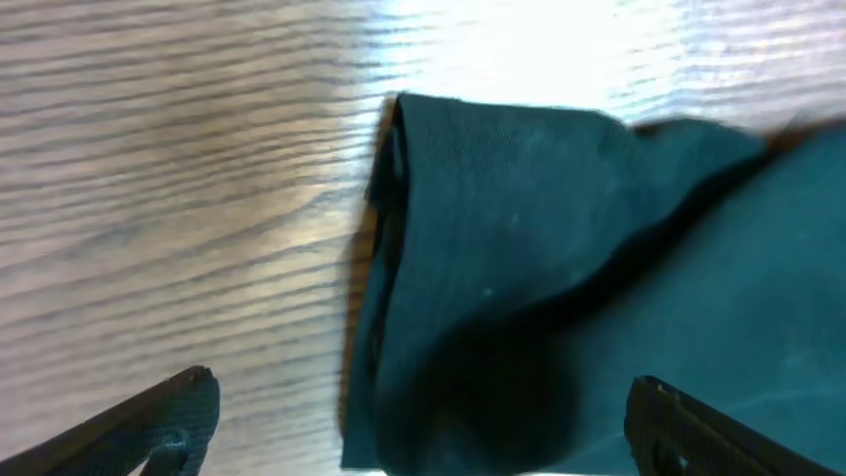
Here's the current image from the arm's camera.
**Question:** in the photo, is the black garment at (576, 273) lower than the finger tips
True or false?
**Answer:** False.

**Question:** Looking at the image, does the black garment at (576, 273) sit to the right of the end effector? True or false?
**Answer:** true

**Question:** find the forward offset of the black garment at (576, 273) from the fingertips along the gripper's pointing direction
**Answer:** 7.4 centimeters forward.

